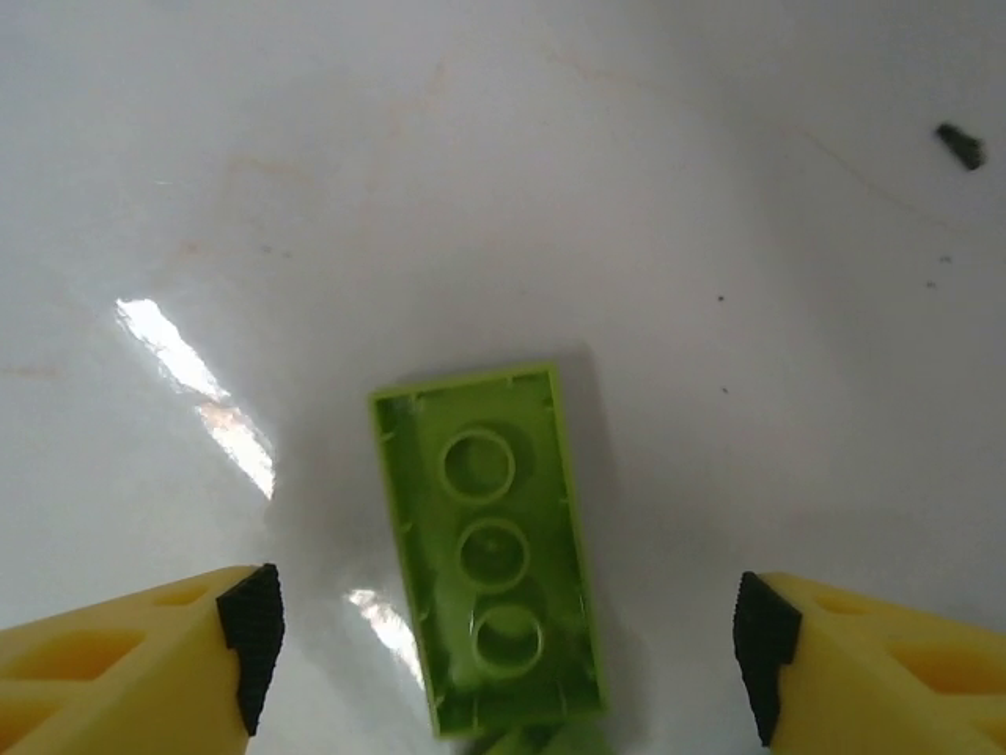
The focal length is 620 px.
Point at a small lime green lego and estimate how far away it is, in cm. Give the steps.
Pixel: (473, 447)
Edges: (461, 378), (516, 726)
Size in pixels = sqrt((516 - 461)^2 + (726 - 378)^2) = 352 px
True size: about 6.4 cm
Depth = focal length * true size / size in pixels = 620 * 6.4 / 352 = 11.3 cm
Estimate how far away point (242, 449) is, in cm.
11.6
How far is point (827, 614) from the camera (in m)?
0.075
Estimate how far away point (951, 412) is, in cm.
11.8
